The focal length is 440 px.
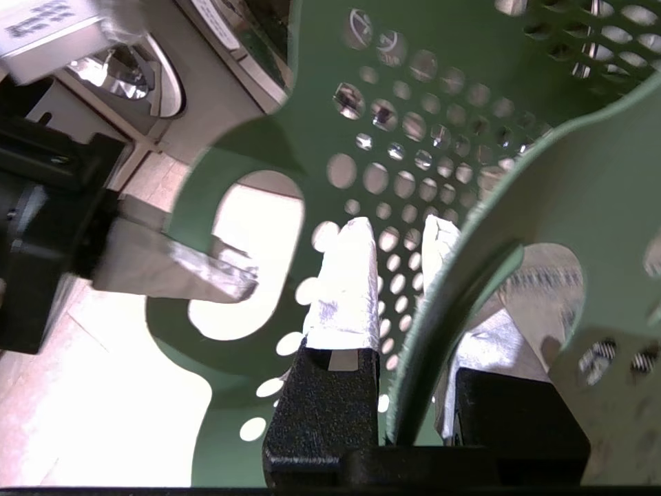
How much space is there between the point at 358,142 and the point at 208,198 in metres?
0.080

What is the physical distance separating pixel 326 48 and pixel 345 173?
6.1 centimetres

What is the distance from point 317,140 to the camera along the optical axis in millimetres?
219

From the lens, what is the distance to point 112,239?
7.67 inches

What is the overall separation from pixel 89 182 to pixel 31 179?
0.065ft

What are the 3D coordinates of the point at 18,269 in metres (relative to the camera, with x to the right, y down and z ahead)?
(-0.116, 0.008, 0.169)

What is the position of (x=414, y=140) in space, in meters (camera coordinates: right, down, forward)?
(0.046, -0.058, 0.236)

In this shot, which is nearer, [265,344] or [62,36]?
[62,36]

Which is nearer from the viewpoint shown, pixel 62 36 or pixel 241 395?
pixel 62 36

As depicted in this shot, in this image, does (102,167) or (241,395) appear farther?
(241,395)

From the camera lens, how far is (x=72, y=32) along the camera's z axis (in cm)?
16.0

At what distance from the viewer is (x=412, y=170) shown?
0.785ft

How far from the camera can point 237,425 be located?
10.13 inches

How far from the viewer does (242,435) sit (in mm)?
253

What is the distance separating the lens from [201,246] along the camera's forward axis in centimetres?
21.8

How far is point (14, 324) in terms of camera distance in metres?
0.175
